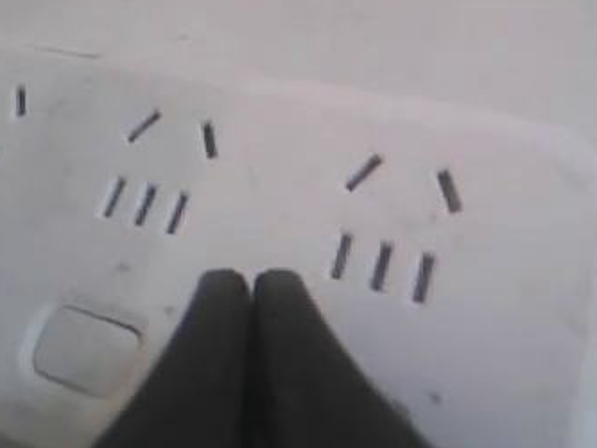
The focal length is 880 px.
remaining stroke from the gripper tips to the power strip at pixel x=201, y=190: 20 mm
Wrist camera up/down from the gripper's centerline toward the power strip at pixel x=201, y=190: up
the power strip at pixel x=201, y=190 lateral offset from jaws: left by 4 mm
